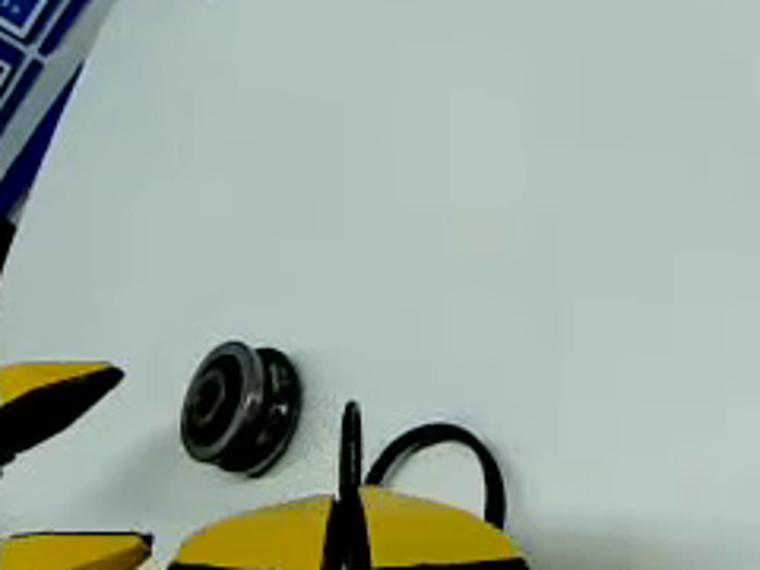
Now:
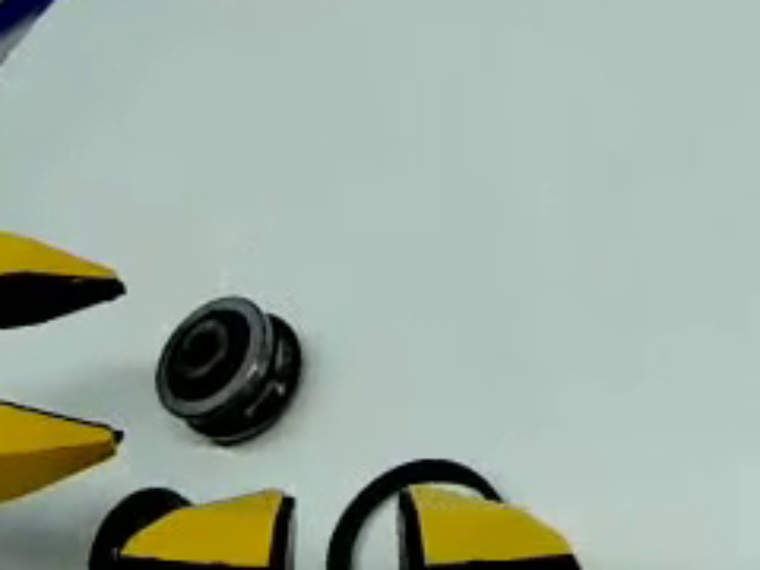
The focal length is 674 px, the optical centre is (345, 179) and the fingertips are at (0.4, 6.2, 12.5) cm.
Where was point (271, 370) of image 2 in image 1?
[269, 394]
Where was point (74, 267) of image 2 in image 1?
[76, 369]
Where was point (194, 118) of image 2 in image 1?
[175, 203]
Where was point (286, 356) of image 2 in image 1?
[282, 379]
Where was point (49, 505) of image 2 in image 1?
out of view
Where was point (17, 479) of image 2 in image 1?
out of view
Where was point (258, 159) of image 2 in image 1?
[232, 218]
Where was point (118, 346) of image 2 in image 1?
[145, 425]
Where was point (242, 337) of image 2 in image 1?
[236, 375]
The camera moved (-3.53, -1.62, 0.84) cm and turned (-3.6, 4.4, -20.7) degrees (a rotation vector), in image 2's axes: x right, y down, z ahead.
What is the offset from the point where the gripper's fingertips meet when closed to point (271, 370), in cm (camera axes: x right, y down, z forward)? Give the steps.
In image 1: (269, 394)
Lens distortion: small
Corrected for the turn = (269, 394) rotated by (3.6, -4.4, 20.7) degrees = (155, 302)
Shift in x = 155 - 271 = -116 px
Pixels from centre = 155 - 345 = -190 px
Depth = (focal length * move right - pixels from centre * move ahead) / shift = (674 * (-3.53) - (-190) * 0.84) / (-116) = (-2379.22 - (-159.6)) / (-116) = -2219.62 / (-116) = 19.1 cm
Right of the camera ~ -2.1 cm
Down from the camera ~ 5.6 cm
From the fingertips = (right, down, depth) - fingertips = (-2.1, 5.6, 19.1) - (0.4, 6.2, 12.5) = (-2.5, -0.6, 6.6) cm
Would the fingertips close on that exact spot? no
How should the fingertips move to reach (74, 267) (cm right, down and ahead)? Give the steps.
In image 1: (76, 369)
Lens distortion: too large to triangulate
Estimated depth ~ 18.1 cm
Right of the camera ~ -7.8 cm
Down from the camera ~ 2.5 cm
From the fingertips = (right, down, depth) - fingertips = (-7.8, 2.5, 18.1) - (0.4, 6.2, 12.5) = (-8.2, -3.7, 5.6) cm
Would the fingertips close on that exact spot? no
